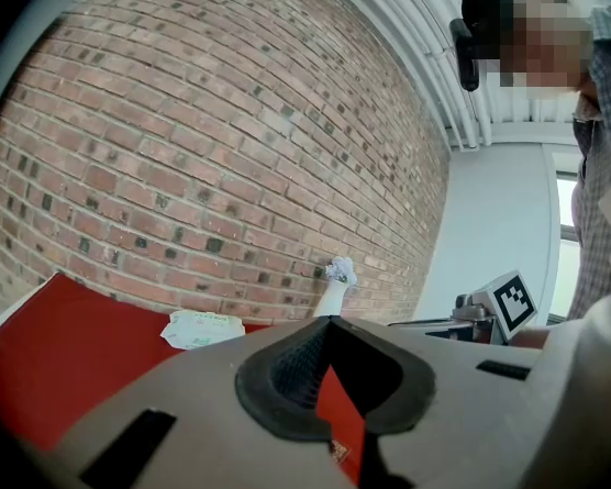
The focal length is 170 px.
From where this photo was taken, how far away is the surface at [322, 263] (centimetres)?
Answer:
64.0
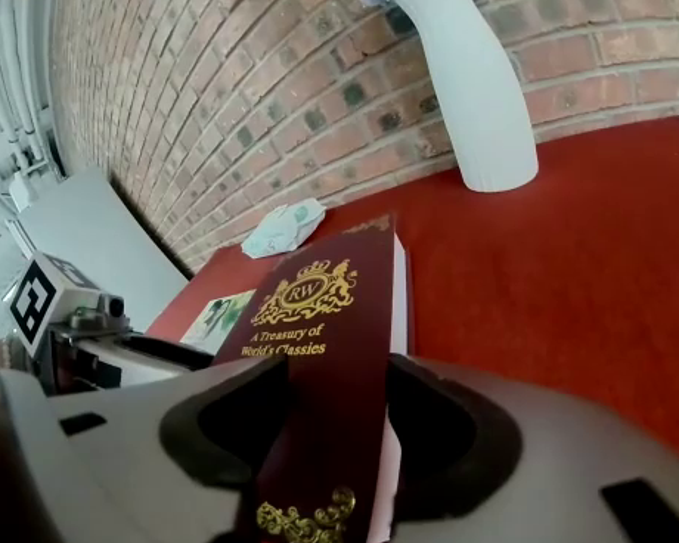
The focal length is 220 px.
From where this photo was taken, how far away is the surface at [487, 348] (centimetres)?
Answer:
11.7
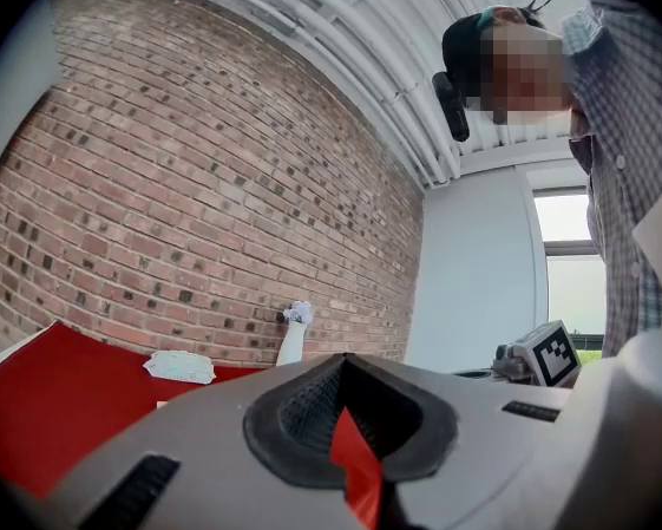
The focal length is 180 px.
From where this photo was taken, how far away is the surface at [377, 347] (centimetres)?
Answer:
119.1
